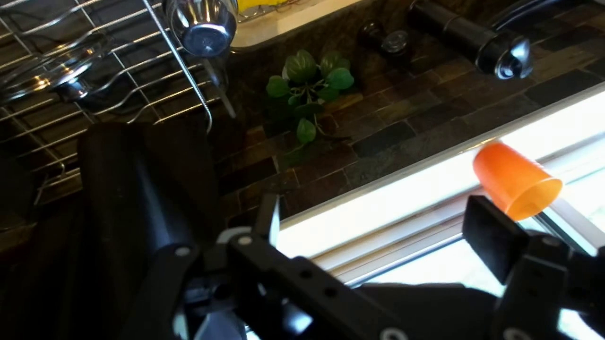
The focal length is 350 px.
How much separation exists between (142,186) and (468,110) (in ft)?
1.603

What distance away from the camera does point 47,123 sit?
1.692 ft

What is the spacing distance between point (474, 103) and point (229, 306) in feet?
1.820

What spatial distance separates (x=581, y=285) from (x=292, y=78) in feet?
1.594

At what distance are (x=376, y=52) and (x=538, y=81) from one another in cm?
26.8

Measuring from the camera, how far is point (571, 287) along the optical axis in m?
0.114

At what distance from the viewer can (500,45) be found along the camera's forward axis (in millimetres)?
447

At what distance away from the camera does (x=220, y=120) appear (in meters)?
0.645

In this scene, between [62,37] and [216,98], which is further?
[216,98]

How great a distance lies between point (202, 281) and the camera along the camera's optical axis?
10.9 centimetres

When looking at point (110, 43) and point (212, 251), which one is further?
point (110, 43)

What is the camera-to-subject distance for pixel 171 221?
40.3cm

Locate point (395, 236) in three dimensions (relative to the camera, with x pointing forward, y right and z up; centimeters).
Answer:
(54.9, 14.3, -10.4)

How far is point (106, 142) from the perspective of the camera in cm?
47.3

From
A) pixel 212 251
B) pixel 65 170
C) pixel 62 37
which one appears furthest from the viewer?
pixel 65 170

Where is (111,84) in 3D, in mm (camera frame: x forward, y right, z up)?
(499, -278, 124)

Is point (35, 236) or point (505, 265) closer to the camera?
point (505, 265)

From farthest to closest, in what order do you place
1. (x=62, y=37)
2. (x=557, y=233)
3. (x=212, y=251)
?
(x=557, y=233) > (x=62, y=37) > (x=212, y=251)

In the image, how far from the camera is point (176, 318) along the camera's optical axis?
8.2 centimetres

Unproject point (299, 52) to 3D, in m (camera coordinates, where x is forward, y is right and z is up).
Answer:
(0.540, -0.009, 0.185)

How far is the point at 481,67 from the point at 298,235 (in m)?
0.346

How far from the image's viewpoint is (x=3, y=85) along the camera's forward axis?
465 mm

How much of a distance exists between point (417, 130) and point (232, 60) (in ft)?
1.069
